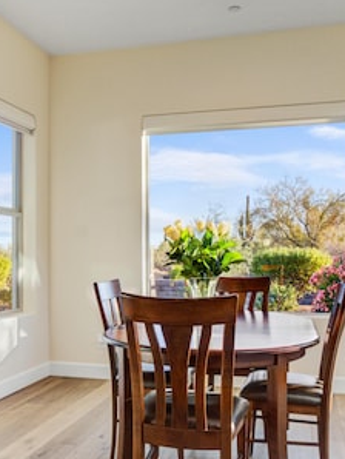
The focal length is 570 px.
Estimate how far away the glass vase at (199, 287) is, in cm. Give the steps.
Endpoints: (185, 283), (217, 282)
Real span ≈ 16.7 cm
Span in the image = sqrt((217 - 185)^2 + (283 - 282)^2) = 32 px
Distance = focal length * real span / span in the image = 570 * 16.7 / 32 = 297.5 cm
